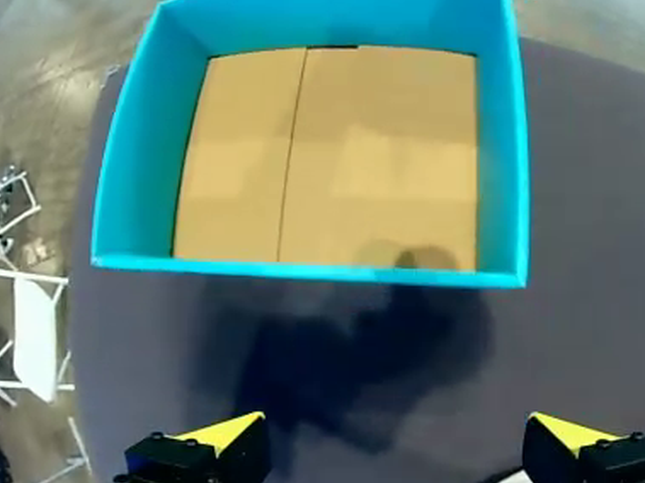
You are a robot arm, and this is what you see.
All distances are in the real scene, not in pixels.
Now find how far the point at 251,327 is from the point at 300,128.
23.3cm
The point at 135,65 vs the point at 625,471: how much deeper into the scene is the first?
27.1cm
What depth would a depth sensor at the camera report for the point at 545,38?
36.5cm
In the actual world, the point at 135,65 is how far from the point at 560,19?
54.7cm
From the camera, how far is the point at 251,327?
39.8cm
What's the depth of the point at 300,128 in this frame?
40.8cm
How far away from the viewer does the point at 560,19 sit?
36.3cm
